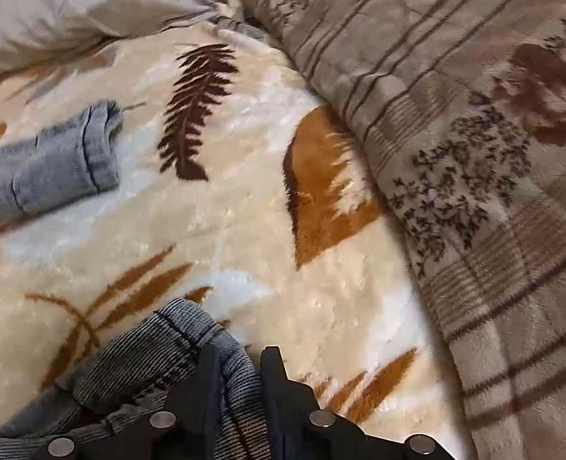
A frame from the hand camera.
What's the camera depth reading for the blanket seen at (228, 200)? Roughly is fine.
Approx. 179 mm.
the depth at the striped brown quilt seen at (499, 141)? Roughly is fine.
Approx. 125 mm.
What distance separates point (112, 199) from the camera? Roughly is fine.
Approx. 179 mm.
